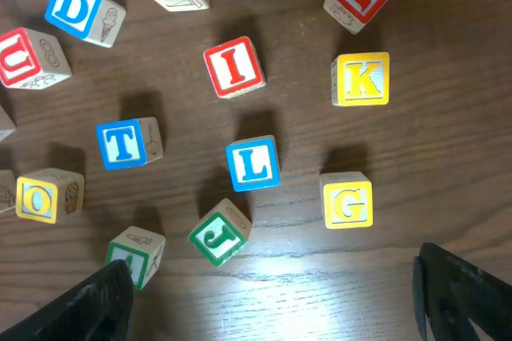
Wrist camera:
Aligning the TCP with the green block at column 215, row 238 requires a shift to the left.
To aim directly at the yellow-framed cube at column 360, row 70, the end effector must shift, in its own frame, up.
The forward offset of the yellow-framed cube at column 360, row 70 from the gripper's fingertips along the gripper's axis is 12.2 cm.
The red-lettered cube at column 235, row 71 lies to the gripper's left.
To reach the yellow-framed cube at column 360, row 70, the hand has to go right.
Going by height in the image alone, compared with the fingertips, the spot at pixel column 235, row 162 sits higher.
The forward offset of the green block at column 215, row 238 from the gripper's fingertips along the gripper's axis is 10.3 cm.
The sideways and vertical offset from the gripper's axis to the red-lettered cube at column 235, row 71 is 1.8 cm to the left and 4.0 cm up.
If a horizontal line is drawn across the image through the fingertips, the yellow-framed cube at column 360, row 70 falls above it.
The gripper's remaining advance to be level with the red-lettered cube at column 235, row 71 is 12.8 cm.
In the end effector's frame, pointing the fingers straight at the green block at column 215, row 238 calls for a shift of 3.3 cm to the left and 6.5 cm down.
